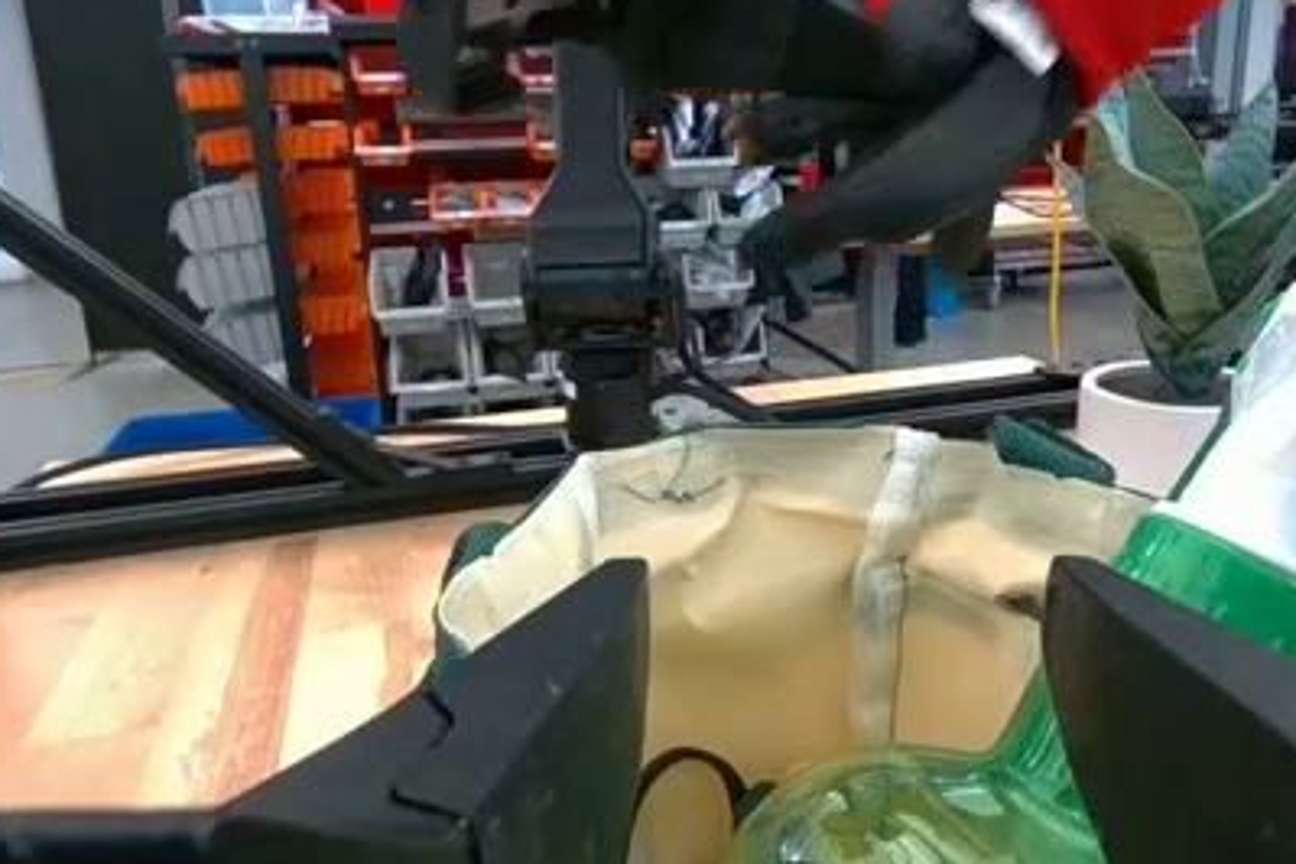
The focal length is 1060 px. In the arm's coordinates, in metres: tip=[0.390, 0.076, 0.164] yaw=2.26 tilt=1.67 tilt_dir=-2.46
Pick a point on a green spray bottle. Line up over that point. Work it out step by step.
Green spray bottle: pixel (917, 839)
Going straight down, the gripper lands: below the picture
Gap right in the picture ≈ 0.013 m
Gap up in the picture ≈ 0.050 m
Picture right, in the arm's axes = (cos(yaw), sin(yaw)) = (cos(2.26), sin(2.26)) = (-0.636, 0.772)
Picture up, in the arm's axes = (-sin(yaw), cos(yaw)) = (-0.772, -0.636)
Move = gap right · picture right + gap up · picture up = 0.013 · (-0.636, 0.772) + 0.050 · (-0.772, -0.636) = (-0.047, -0.022) m
Goal = tip + move = (0.390, 0.076) + (-0.047, -0.022) = (0.343, 0.054) m
Distance to move = √((-0.047)² + (-0.022)²) = 0.052 m
Lined up to begin with (within 0.02 m)? 0.052 ≥ 0.02, so no
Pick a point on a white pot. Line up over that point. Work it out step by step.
White pot: pixel (1141, 433)
Going straight down, the gripper lands: below the picture
Gap right in the picture ≈ 0.175 m
Gap up in the picture ≈ 0.391 m
Picture right, in the arm's axes = (cos(yaw), sin(yaw)) = (cos(2.26), sin(2.26)) = (-0.636, 0.772)
Picture up, in the arm's axes = (-sin(yaw), cos(yaw)) = (-0.772, -0.636)
Move = gap right · picture right + gap up · picture up = 0.175 · (-0.636, 0.772) + 0.391 · (-0.772, -0.636) = (-0.413, -0.114) m
Goal = tip + move = (0.390, 0.076) + (-0.413, -0.114) = (-0.023, -0.038) m
Distance to move = √((-0.413)² + (-0.114)²) = 0.428 m
Lined up to begin with (within 0.02 m)? 0.428 ≥ 0.02, so no
